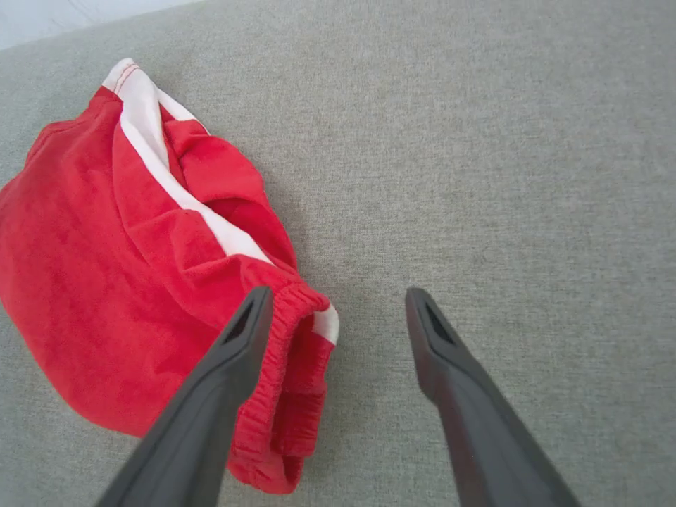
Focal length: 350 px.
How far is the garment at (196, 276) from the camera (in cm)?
19.1
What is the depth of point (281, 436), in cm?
15.5
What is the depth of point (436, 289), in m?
0.186
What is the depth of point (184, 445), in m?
0.060
